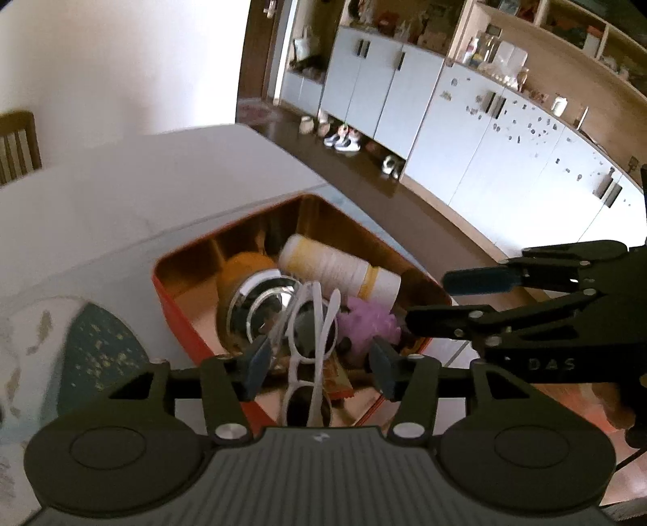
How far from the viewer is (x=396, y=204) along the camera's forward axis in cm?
186.7

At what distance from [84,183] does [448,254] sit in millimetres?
1702

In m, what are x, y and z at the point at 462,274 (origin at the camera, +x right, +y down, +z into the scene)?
(0.094, 0.003, 0.185)

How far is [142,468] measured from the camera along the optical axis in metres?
0.042

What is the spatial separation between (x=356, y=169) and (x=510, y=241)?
116.6 centimetres

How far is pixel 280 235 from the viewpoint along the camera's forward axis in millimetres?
311

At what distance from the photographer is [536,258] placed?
0.159 metres

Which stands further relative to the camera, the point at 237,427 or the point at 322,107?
the point at 322,107

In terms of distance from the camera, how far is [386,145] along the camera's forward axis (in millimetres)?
2026

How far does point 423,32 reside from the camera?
5.211 ft

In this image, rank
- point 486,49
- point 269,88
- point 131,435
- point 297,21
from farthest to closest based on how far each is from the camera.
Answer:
1. point 269,88
2. point 297,21
3. point 486,49
4. point 131,435

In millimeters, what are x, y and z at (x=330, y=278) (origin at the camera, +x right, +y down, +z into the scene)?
(8, 8, 249)

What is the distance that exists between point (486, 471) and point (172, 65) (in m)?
1.265

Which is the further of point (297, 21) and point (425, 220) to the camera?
point (297, 21)

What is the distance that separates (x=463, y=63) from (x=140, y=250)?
1901 millimetres

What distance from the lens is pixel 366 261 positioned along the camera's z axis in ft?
0.953

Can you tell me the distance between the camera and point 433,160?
178.6cm

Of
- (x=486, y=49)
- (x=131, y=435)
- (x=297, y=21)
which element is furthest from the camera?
(x=297, y=21)

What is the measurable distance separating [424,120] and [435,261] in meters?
0.928

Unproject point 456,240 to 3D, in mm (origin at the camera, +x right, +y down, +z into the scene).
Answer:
(847, -180, 1755)

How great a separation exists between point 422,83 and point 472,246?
1096 millimetres

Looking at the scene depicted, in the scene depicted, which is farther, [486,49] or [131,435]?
[486,49]

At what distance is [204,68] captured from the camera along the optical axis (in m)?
0.931
